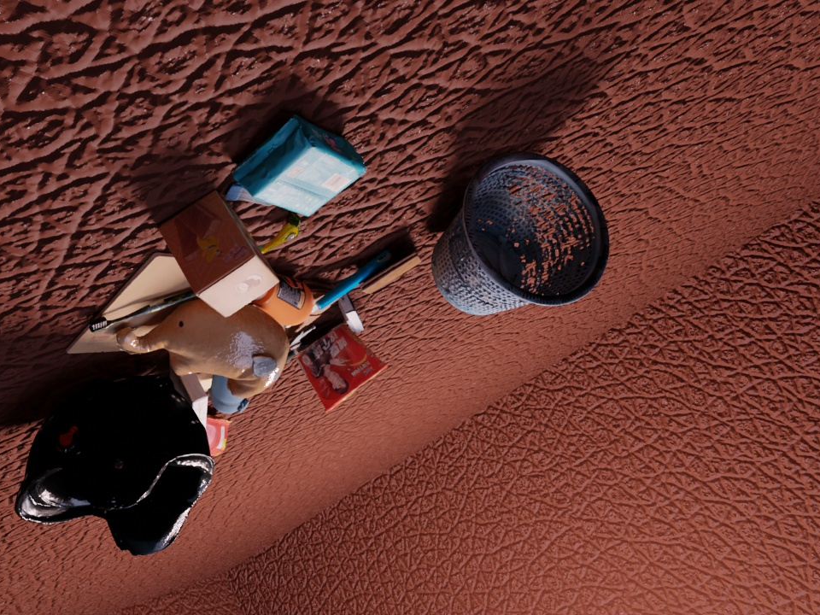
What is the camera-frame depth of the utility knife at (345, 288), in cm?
117.0
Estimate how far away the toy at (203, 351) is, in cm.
103.5
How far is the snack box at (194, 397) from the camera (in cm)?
121.8
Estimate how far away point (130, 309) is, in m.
0.99
